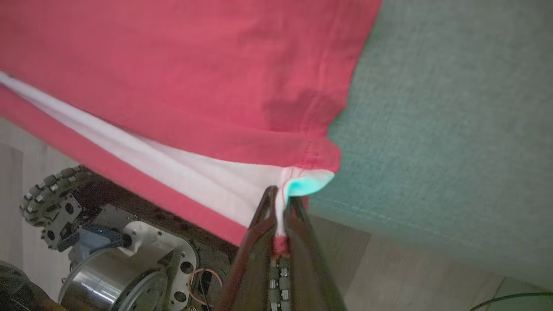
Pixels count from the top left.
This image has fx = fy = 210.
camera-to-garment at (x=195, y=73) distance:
12.1 cm
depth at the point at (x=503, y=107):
10.2 cm
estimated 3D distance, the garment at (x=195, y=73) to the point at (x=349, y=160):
10.3 cm
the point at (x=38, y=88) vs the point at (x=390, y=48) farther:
the point at (x=38, y=88)
